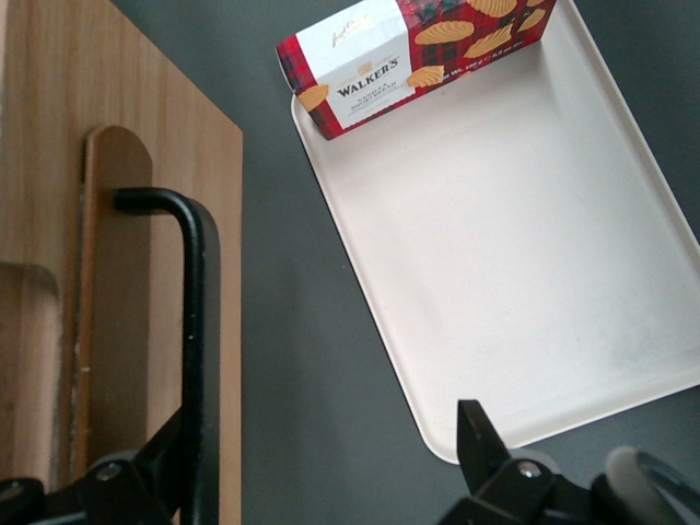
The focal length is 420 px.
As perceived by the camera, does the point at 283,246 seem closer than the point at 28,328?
No

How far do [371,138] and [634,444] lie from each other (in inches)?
13.78

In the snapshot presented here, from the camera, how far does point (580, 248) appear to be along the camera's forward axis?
1.189 feet

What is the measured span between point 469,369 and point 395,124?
234 mm

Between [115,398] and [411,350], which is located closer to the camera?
[115,398]

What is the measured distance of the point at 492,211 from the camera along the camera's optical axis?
37.6 centimetres

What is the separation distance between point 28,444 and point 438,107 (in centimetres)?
37.3

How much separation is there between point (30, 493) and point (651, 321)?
1.348 ft

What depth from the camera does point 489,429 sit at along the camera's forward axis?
0.385ft

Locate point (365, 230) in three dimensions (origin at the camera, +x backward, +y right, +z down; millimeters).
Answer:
(-394, 10, -30)

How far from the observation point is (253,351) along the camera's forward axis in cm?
40.9

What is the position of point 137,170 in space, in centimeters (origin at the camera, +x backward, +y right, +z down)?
(-16.2, -8.4, -3.6)

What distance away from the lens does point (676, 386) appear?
1.127ft

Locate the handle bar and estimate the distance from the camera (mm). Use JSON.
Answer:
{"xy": [195, 327], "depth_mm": 128}

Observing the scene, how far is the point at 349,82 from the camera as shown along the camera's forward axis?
322mm

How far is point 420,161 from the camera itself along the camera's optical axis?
0.388 metres

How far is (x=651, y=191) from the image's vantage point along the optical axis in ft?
1.164
